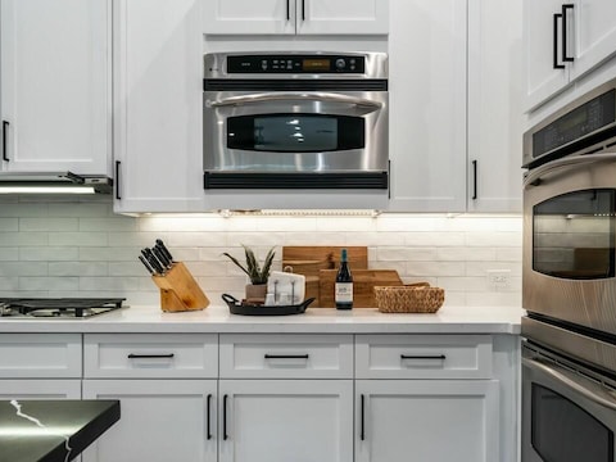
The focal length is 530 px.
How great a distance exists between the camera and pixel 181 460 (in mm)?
1948

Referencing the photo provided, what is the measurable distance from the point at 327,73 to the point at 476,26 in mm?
663

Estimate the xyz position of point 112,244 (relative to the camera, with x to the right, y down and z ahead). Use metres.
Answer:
(-0.94, 0.06, 2.58)

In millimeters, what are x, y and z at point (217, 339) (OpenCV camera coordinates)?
(-331, 398, 1958)

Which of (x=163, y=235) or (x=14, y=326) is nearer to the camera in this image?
(x=14, y=326)

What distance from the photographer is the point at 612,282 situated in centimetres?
122

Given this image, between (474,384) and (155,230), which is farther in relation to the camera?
(155,230)

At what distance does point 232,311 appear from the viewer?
218cm

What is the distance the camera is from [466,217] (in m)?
2.50

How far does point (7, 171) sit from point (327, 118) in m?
1.35

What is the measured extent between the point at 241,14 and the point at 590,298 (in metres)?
1.70

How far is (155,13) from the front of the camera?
225cm

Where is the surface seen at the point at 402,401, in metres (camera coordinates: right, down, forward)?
(0.35, 0.63, 1.94)

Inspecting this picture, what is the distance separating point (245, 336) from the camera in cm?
196

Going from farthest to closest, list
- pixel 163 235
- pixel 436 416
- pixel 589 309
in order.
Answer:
pixel 163 235, pixel 436 416, pixel 589 309

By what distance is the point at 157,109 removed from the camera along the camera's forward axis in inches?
88.7

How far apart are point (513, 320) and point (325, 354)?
73cm

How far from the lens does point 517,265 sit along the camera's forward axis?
8.20 feet

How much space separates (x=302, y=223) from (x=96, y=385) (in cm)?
112

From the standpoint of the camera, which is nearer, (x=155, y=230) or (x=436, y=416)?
(x=436, y=416)

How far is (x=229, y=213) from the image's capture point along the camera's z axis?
2.50m

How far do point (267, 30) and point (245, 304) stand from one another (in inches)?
44.8

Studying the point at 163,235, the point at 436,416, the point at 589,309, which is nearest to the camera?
the point at 589,309
